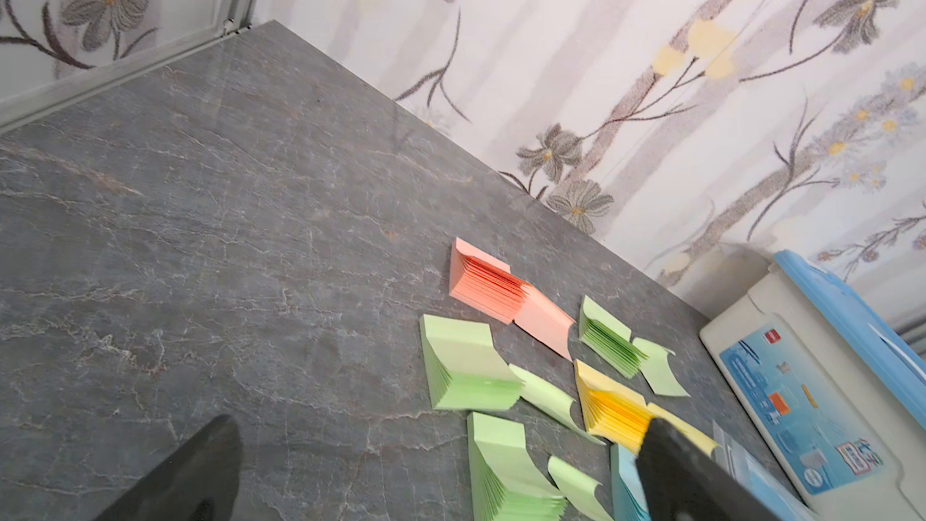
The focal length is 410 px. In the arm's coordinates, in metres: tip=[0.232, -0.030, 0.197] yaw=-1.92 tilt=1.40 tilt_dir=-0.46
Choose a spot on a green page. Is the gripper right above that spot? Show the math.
Green page: at (544, 396)
Going straight down, the gripper lands: below the image
Offset right in the image ≈ 0.239 m
Offset up in the image ≈ 0.161 m
Image right, in the arm's axes = (cos(yaw), sin(yaw)) = (cos(-1.92), sin(-1.92)) = (-0.342, -0.940)
Image up, in the arm's axes = (-sin(yaw), cos(yaw)) = (0.940, -0.342)
Move = offset right × image right + offset up × image up = 0.239 × (-0.342, -0.940) + 0.161 × (0.940, -0.342) = (0.070, -0.280) m
Goal = tip + move = (0.232, -0.030) + (0.070, -0.280) = (0.302, -0.310) m
Distance to move = √(0.070² + (-0.280)²) = 0.289 m
Lined up (within 0.02 m)? 0.289 ≥ 0.02, so no
